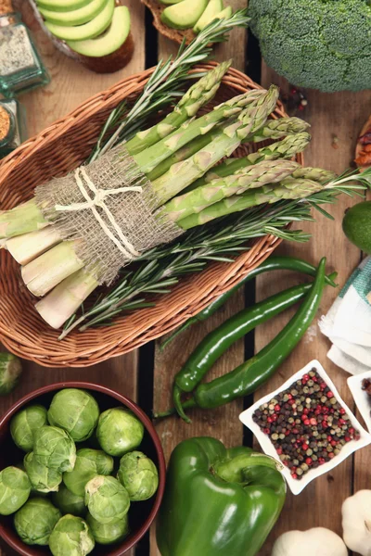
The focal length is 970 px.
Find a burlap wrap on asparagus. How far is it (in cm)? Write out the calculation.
Position in the image: (100, 222)
Opposite edges: (52, 180), (161, 243)
Apparent size = √((161 - 52)² + (243 - 180)²) = 126 px
Physical size ≈ 8.0 cm
Distance = focal length · physical size / apparent size = 970 · 8.0 / 126 = 61.6 cm
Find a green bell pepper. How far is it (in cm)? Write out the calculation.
Position in the image: (218, 500)
Opposite edges: (157, 536), (279, 464)
Apparent size = √((279 - 157)² + (536 - 464)²) = 142 px
Physical size ≈ 9.2 cm
Distance = focal length · physical size / apparent size = 970 · 9.2 / 142 = 62.8 cm
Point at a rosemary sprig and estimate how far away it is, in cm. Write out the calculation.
Position in the image: (166, 82)
Opposite edges: (88, 159), (246, 9)
Apparent size = √((246 - 88)² + (159 - 9)²) = 218 px
Physical size ≈ 14.3 cm
Distance = focal length · physical size / apparent size = 970 · 14.3 / 218 = 63.6 cm
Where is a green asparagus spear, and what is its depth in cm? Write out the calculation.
Position in the image: (254, 200)
Opposite edges: (178, 222), (319, 183)
Apparent size = √((319 - 178)² + (222 - 183)²) = 146 px
Physical size ≈ 9.4 cm
Distance = focal length · physical size / apparent size = 970 · 9.4 / 146 = 62.5 cm
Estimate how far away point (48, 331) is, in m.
0.658
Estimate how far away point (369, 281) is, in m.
0.686
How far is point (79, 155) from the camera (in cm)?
67.6
